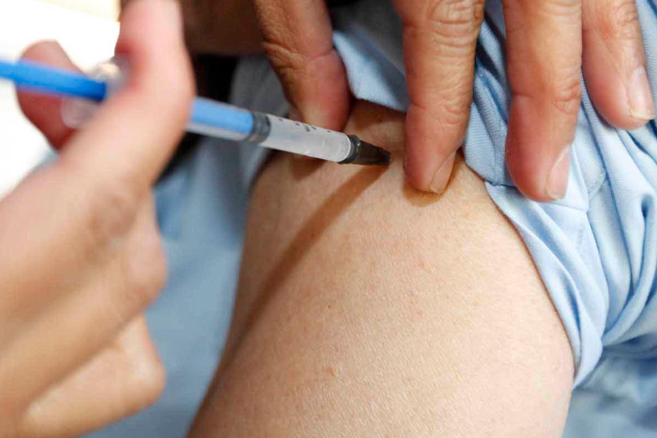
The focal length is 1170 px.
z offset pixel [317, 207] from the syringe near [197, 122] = 77mm.
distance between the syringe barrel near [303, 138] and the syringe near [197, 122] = 46mm.
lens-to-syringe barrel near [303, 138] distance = 311mm.
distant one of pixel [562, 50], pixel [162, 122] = Pixel [562, 50].
